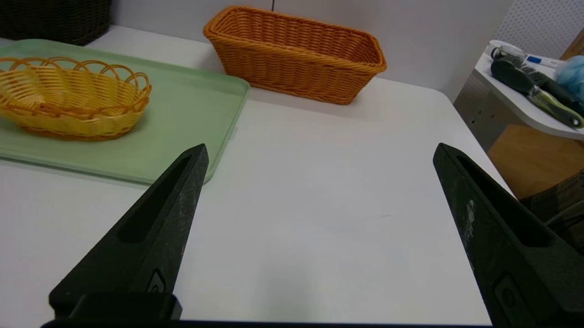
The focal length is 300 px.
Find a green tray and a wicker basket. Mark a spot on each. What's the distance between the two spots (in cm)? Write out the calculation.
Green tray: pixel (197, 97), depth: about 45.3 cm
Wicker basket: pixel (313, 59), depth: about 43.6 cm
Gap across the image: about 18.3 cm
Depth gap = 45.3 - 43.6 = 1.7 cm
Straight-line distance = sqrt(gap across the image^2 + depth gap^2) = sqrt(18.3^2 + 1.7^2) = 18.4 cm
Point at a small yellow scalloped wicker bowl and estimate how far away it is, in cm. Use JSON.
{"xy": [74, 104], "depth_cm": 36.3}
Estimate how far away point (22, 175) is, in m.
0.290
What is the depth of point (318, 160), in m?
0.388
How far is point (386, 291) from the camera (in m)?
0.262
